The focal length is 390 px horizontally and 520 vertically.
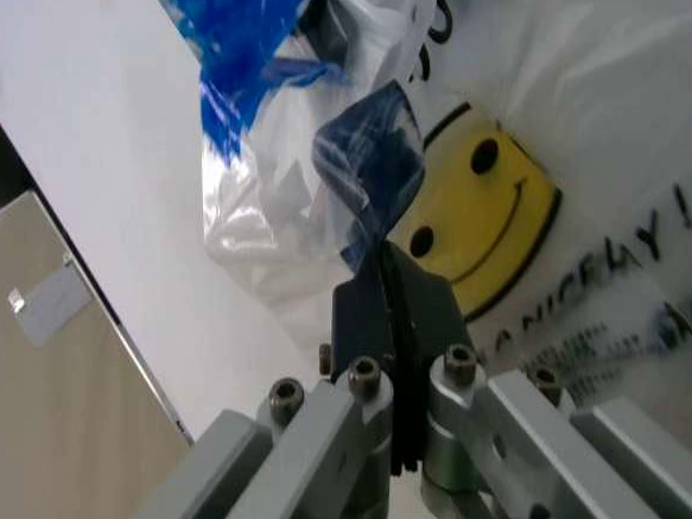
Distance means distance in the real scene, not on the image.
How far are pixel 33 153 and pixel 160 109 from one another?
1.983 feet

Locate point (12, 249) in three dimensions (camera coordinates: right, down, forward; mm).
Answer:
(-1769, -37, 2009)

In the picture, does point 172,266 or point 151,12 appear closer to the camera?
point 151,12

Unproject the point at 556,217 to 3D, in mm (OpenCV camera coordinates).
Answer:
(130, -19, 239)

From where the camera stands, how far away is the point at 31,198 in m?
2.14

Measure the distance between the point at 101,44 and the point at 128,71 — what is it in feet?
0.20

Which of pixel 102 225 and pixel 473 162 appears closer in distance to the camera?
pixel 473 162

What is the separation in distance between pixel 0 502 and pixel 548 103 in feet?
7.54

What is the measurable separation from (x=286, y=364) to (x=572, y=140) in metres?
0.40

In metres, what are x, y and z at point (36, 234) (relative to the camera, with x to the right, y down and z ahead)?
(-1.700, -0.102, 2.081)

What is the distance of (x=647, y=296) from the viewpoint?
0.725 ft

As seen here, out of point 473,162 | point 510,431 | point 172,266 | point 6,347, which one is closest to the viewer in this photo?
point 510,431

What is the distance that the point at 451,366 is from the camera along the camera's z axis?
0.302 feet

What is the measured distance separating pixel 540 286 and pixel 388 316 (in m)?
0.19

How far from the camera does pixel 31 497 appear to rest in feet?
5.46

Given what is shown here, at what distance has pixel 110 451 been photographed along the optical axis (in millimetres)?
1812

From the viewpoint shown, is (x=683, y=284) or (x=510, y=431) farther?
(x=683, y=284)

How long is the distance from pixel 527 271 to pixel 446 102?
10.1 cm

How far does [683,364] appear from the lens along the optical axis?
0.22m

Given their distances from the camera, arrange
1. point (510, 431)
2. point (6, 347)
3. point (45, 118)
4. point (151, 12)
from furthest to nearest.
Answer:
point (6, 347) > point (45, 118) > point (151, 12) > point (510, 431)

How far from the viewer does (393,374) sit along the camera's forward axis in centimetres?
9.8

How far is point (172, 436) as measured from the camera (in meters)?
1.91

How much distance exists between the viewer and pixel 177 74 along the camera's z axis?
1.490ft
